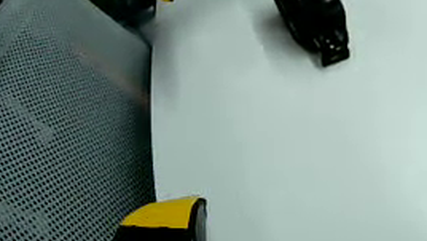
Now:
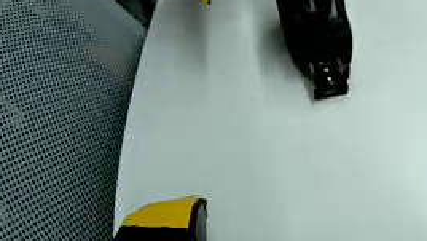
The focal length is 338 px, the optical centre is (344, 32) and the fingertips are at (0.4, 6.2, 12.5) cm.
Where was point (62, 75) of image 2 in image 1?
[83, 93]
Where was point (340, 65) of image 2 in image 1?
[339, 35]
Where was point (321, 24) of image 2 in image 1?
[317, 3]
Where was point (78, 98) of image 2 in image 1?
[102, 114]
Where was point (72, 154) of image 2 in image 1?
[104, 166]
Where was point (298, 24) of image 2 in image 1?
[298, 5]
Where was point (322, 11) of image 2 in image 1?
out of view
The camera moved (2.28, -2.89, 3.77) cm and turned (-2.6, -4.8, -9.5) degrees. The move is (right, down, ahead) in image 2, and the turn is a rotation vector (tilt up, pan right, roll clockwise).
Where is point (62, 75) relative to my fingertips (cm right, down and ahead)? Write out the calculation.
Same point in image 1: (83, 93)
Lens distortion: too large to triangulate
Estimated depth ≈ 20.3 cm
Right of the camera ≈ -22.9 cm
Down from the camera ≈ 3.5 cm
Offset = (right, down, depth) - fingertips = (-22.9, 3.5, 20.3) - (0.4, 6.2, 12.5) = (-23.3, -2.7, 7.8) cm
Between the fingers? no
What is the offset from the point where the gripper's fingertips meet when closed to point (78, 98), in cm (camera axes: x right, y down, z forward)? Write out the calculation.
Same point in image 1: (102, 114)
Lens distortion: too large to triangulate
Estimated depth ≈ 21.2 cm
Right of the camera ≈ -21.9 cm
Down from the camera ≈ 5.4 cm
Offset = (right, down, depth) - fingertips = (-21.9, 5.4, 21.2) - (0.4, 6.2, 12.5) = (-22.3, -0.8, 8.7) cm
Between the fingers? no
